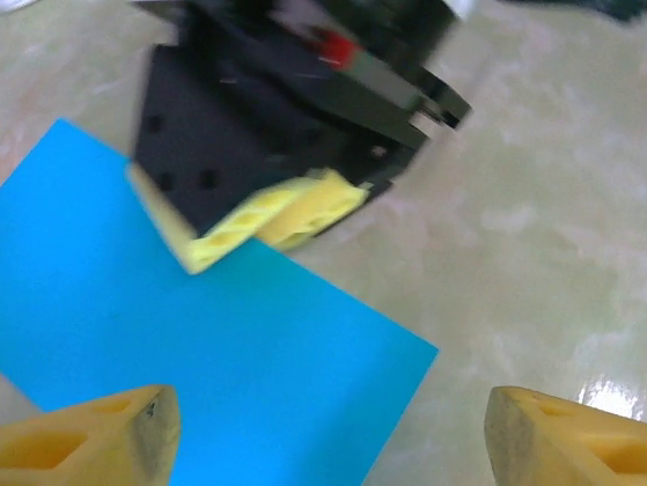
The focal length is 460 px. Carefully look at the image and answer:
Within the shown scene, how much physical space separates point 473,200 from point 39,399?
0.20 m

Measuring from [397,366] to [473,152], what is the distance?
12.0 centimetres

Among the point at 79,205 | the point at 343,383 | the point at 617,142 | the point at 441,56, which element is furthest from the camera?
the point at 441,56

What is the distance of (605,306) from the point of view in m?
0.18

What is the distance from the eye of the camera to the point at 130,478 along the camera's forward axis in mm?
75

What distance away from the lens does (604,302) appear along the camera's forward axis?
0.18m

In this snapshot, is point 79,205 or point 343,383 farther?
point 79,205

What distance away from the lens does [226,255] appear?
6.84 inches

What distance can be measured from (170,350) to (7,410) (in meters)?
0.07

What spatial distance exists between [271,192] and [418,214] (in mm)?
101

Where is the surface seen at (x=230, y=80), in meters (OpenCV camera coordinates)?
(-0.025, -0.044, 0.123)

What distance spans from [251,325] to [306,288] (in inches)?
0.93

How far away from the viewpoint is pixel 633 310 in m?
0.18

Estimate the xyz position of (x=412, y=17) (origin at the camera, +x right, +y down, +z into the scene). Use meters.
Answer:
(0.022, -0.057, 0.113)

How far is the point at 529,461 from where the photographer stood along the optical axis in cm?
7.7

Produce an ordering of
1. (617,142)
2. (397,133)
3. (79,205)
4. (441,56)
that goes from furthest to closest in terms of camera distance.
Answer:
(441,56)
(617,142)
(79,205)
(397,133)

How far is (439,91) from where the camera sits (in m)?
0.14

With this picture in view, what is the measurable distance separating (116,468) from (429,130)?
0.670ft

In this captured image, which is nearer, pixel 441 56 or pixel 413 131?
pixel 413 131

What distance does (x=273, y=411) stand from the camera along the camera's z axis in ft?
0.51

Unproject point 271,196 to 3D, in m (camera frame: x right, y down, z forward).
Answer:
(-0.014, -0.013, 0.126)

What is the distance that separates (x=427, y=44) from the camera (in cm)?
12.0
